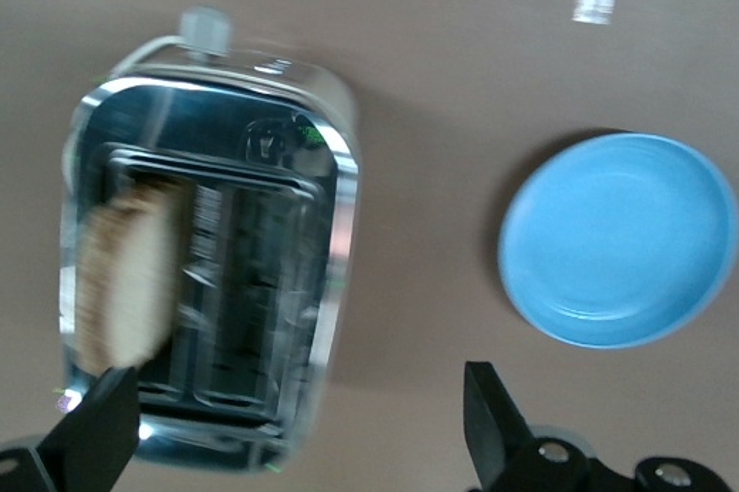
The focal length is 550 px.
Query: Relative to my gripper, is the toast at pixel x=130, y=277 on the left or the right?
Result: left
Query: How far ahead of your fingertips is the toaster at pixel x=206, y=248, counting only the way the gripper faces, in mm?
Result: 139 mm
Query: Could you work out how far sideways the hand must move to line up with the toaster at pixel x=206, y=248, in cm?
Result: left 6.3 cm
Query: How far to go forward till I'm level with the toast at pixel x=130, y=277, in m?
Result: 0.114 m
